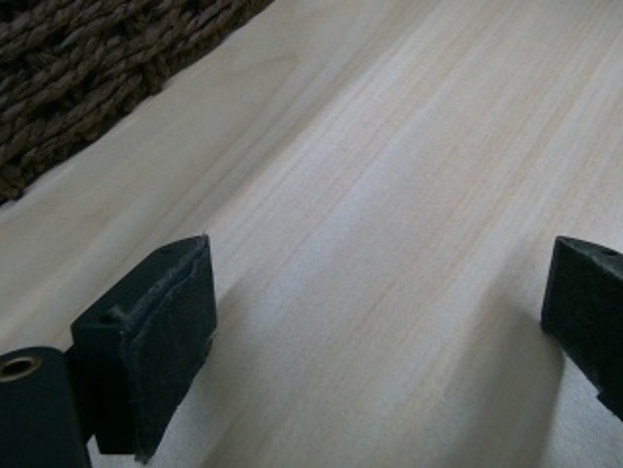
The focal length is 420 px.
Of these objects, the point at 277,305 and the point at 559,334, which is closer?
the point at 559,334

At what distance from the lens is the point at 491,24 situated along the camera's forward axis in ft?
0.498

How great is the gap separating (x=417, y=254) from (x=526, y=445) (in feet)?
0.165

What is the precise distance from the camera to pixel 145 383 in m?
0.065

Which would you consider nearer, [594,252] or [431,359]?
[594,252]

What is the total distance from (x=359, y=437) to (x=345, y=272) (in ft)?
0.129

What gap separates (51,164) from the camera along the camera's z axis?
5.02 inches

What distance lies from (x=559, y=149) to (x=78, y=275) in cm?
14.1

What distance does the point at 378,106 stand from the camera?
136 mm

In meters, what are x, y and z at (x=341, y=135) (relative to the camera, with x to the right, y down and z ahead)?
(0.010, -0.031, 0.131)

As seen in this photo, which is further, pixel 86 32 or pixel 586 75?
pixel 586 75

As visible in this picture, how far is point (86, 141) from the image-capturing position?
5.16 inches

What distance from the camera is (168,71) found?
0.140 meters

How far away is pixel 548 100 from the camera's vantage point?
13.3 cm

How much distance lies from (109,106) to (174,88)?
0.92 inches

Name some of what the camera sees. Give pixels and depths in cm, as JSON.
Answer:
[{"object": "table", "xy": [437, 147], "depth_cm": 12.7}]

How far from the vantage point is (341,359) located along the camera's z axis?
0.100m

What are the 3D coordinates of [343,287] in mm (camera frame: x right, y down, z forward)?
(8, 14, 108)
